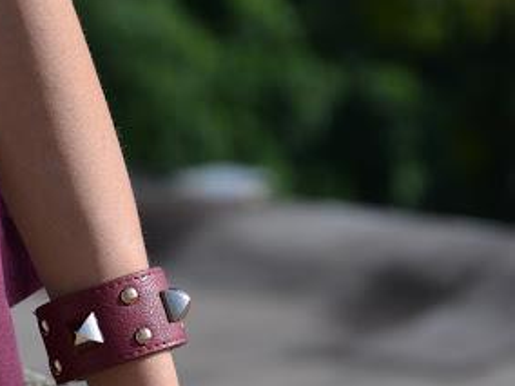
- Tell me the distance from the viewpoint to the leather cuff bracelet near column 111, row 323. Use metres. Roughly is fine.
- 1.3 meters.
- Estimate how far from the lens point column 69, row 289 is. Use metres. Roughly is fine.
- 1.4 meters.
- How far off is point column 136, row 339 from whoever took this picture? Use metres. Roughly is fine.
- 1.4 meters.
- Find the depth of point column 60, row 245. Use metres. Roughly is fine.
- 1.3 meters.
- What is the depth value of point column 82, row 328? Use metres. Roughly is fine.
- 1.3 meters.
